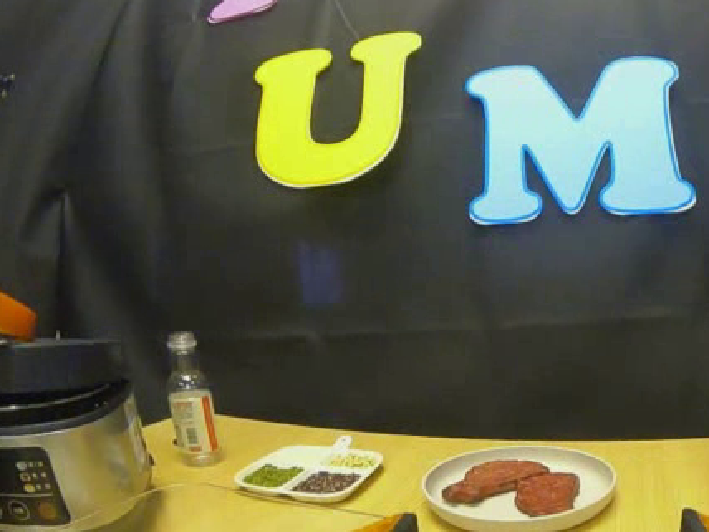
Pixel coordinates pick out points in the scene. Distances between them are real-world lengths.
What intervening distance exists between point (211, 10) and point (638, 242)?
1.01m

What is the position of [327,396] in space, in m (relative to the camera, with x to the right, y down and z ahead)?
(-0.054, 0.239, 0.855)

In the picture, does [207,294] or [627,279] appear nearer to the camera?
[627,279]

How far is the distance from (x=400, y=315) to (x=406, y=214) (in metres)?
0.18

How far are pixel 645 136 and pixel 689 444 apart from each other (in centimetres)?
52.2

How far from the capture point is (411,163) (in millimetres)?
826

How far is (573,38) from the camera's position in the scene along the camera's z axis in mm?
757

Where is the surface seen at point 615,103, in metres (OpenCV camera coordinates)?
(0.384, -0.298, 0.717)

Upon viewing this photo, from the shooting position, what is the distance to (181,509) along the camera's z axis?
1.708 feet

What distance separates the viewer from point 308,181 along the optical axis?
871mm

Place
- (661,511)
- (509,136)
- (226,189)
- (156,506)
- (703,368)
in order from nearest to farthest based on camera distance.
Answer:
(661,511) < (156,506) < (703,368) < (509,136) < (226,189)

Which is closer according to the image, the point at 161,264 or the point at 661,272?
the point at 661,272

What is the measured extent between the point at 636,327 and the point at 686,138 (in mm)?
347

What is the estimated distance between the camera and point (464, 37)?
32.36 inches

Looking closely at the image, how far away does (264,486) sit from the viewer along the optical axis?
56.2 cm

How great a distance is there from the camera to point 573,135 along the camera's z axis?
73.5 centimetres

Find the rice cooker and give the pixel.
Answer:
(33, 464)

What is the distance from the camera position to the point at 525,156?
0.76 meters
